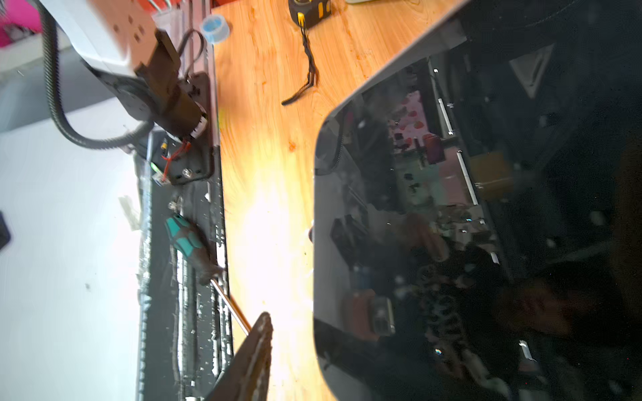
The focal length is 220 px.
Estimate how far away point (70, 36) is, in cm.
21.8
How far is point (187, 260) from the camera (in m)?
0.296
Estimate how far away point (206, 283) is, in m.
0.295
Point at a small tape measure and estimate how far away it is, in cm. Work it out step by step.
Pixel: (313, 14)
Edge pixels: (290, 14), (330, 14)
Size in pixels = 330 - 290 = 40 px
Physical size ≈ 7.3 cm
Distance = focal length × physical size / size in pixels = 220 × 7.3 / 40 = 40.1 cm
